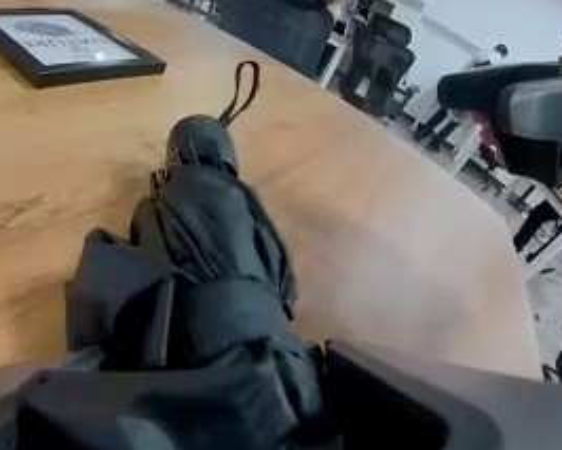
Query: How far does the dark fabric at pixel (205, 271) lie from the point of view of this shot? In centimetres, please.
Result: 10.7 cm
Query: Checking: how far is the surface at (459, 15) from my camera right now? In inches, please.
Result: 136.2 in
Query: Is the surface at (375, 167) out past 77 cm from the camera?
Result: No
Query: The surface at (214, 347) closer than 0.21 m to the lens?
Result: Yes
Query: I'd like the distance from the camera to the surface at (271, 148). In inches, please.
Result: 11.5 in
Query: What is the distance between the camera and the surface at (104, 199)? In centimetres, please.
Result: 15.7 cm
